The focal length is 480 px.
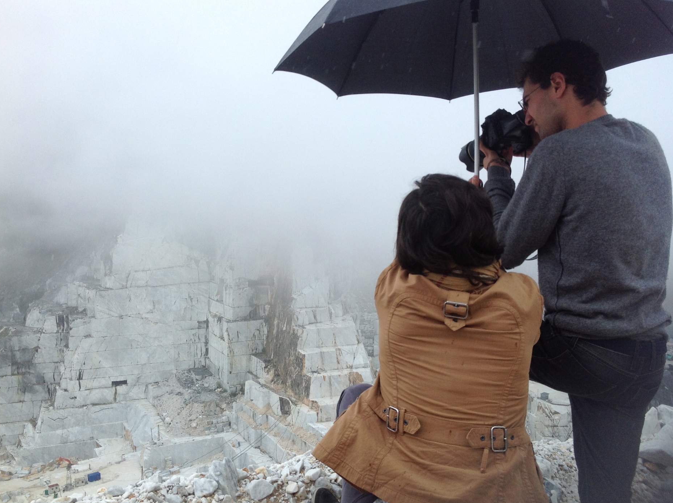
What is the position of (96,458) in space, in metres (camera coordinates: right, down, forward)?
(-3.42, 2.95, 6.78)

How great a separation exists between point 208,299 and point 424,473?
8.27m

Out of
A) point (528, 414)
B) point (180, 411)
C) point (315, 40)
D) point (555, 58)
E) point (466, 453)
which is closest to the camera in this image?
point (466, 453)

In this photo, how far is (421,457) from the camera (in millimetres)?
688

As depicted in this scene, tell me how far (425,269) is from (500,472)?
296 millimetres

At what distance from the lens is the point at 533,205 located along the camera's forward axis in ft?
2.59

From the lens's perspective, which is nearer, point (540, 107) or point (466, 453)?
point (466, 453)

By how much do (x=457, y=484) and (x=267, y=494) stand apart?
962 mm

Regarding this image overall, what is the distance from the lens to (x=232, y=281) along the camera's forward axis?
320 inches

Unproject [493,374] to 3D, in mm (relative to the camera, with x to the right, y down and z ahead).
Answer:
(215, 169, 663)

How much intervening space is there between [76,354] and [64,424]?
1.11m

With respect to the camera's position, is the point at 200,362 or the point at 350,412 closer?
the point at 350,412

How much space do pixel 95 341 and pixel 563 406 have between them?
280 inches

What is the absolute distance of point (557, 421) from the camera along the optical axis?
14.3ft

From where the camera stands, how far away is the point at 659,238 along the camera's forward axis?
782 mm

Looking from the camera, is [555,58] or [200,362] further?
[200,362]

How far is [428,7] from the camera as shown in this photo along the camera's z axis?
4.05 feet

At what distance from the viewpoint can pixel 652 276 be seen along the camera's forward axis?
79 cm

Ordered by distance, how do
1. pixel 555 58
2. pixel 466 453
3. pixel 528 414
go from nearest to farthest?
pixel 466 453, pixel 555 58, pixel 528 414

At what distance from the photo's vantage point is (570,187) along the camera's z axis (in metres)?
0.77

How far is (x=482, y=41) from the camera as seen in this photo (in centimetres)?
128

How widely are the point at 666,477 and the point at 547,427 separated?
10.3ft

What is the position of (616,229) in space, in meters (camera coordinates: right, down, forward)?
(0.44, -0.03, 0.76)
